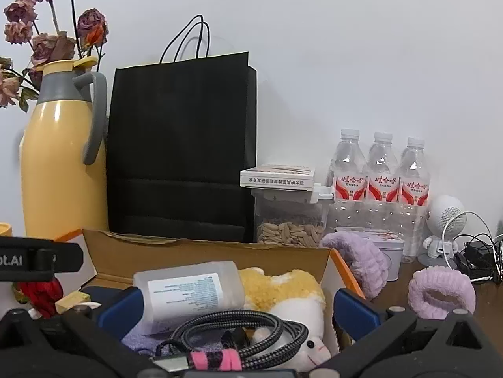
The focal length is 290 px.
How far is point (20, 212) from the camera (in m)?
0.683
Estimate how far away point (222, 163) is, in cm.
42.9
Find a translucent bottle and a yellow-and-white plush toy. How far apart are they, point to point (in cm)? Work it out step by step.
Translucent bottle: at (192, 291), depth ≈ 21.1 cm
Yellow-and-white plush toy: at (290, 291), depth ≈ 25.4 cm
Difference across the image ≈ 8.1 cm
Depth difference = 25.4 − 21.1 = 4.3 cm
Distance = √(difference across the image² + depth difference²) = √(8.1² + 4.3²) = 9.2 cm
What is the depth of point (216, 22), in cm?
48.6
